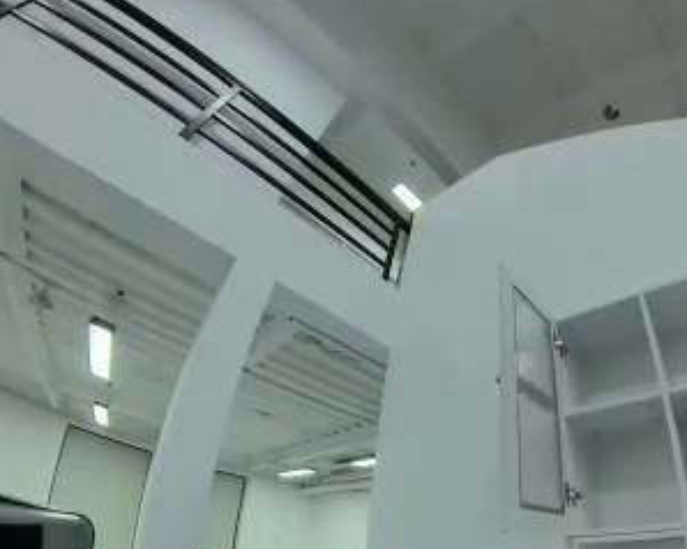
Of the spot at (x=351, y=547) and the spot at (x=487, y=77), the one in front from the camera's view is the spot at (x=487, y=77).
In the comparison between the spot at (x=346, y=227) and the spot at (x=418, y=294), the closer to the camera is the spot at (x=418, y=294).
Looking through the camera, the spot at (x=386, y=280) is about 7.5 ft away.
